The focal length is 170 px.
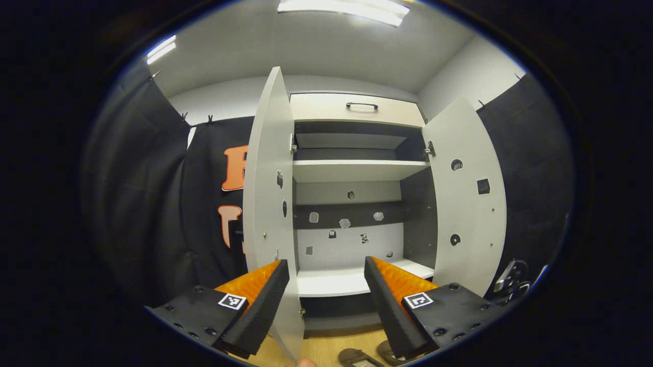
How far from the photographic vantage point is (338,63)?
154.6 cm

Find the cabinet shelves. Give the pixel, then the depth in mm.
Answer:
[352, 171], 559 mm

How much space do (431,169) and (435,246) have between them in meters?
0.310

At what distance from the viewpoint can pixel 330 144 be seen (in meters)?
0.713

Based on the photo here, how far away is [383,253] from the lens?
0.689 metres

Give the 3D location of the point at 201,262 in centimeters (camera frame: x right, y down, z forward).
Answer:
(-73.8, 51.2, 65.0)

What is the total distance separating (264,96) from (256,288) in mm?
302

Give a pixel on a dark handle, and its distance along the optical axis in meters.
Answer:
[362,106], 0.528 meters

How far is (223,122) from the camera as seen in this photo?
0.943m

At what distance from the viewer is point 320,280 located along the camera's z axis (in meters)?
0.508

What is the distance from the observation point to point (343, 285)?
1.504 ft

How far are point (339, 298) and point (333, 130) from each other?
0.761m

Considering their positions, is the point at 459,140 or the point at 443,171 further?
the point at 443,171

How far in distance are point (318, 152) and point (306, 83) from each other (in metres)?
1.671

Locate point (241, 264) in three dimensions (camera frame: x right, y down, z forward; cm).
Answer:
(-48.5, 51.0, 74.6)

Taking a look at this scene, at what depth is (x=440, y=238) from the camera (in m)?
0.426

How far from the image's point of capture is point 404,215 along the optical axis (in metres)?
0.701

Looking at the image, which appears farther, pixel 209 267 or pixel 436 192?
pixel 209 267

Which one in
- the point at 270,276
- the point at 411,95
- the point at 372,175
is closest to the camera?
the point at 270,276
